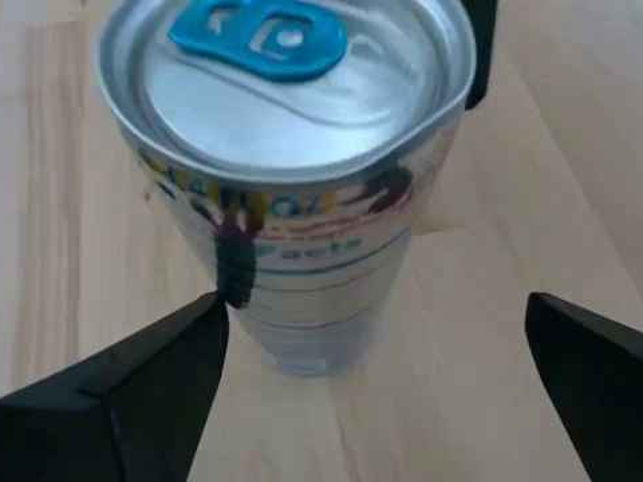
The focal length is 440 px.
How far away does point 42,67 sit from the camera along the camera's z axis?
25.7cm

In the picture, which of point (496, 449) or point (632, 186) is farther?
point (632, 186)

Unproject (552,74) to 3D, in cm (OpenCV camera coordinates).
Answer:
(13.6, -9.8, 24.8)

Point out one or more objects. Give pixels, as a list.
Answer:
- can (300, 174)

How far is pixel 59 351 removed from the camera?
0.598ft

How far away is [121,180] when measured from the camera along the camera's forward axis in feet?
0.720

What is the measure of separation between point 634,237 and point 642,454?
0.161m

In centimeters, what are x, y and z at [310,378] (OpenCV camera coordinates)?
(-0.4, 5.5, 17.4)

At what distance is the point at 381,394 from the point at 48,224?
17.0 cm

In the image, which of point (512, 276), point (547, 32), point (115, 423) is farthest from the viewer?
point (547, 32)

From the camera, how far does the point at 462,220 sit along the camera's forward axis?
20.5 centimetres

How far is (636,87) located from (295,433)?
0.264m

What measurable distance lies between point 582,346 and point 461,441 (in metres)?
0.093

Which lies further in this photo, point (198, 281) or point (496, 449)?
point (198, 281)

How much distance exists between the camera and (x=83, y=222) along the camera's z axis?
8.23 inches

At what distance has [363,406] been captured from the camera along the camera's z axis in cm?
16.9

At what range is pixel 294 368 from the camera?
6.77 inches

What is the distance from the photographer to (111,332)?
0.185 meters
